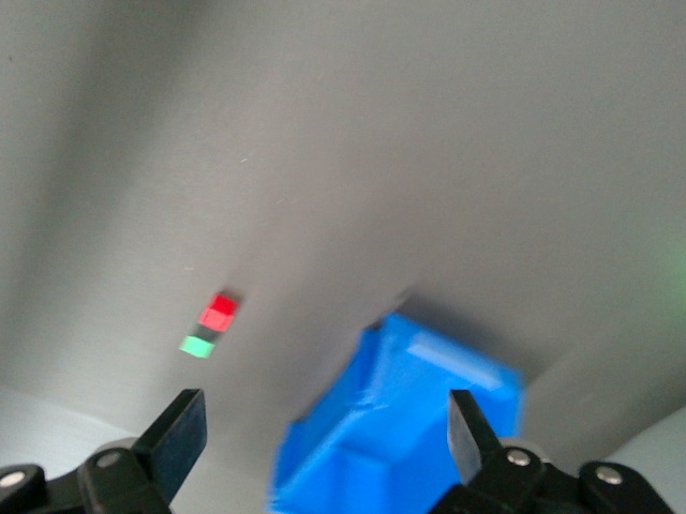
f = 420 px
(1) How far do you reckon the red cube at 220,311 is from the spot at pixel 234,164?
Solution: Close to 20.2 cm.
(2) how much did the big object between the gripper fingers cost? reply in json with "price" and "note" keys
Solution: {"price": null, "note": "can't tell the price from a photo"}
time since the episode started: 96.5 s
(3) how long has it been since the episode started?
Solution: it's been 96.5 s since the episode started.
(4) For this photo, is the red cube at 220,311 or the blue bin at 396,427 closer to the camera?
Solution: The red cube, I think.
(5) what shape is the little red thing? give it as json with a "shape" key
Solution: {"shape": "cube"}
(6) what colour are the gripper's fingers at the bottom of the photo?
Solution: the gripper's fingers are black.
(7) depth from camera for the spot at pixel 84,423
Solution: 67.0 cm from the camera.
